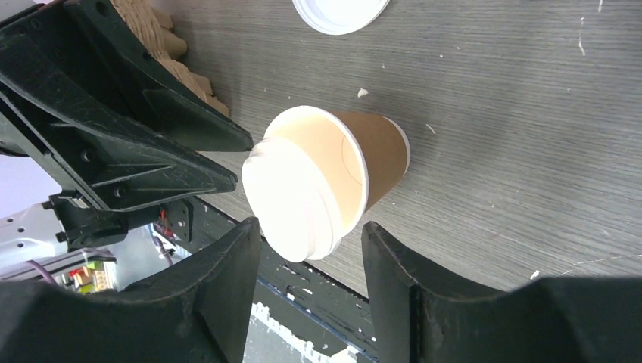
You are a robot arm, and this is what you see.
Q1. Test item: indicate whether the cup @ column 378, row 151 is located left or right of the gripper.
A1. right

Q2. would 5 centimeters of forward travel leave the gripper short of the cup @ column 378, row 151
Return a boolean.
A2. True

